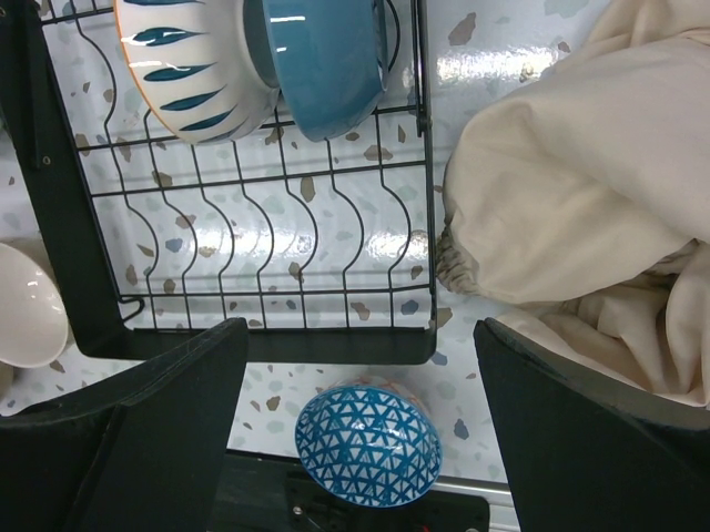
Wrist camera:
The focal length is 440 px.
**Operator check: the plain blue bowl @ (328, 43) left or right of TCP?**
left

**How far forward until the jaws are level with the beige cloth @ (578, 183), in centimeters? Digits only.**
10.9

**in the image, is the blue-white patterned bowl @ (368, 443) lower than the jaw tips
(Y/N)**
Y

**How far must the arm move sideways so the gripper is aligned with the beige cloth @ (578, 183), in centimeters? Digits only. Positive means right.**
+12.0

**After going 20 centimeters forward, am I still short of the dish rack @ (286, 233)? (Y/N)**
N

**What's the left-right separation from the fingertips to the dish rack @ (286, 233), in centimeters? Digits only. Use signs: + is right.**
-6.2

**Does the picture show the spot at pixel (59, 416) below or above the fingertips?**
below

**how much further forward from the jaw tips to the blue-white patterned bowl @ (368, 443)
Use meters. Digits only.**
0.050

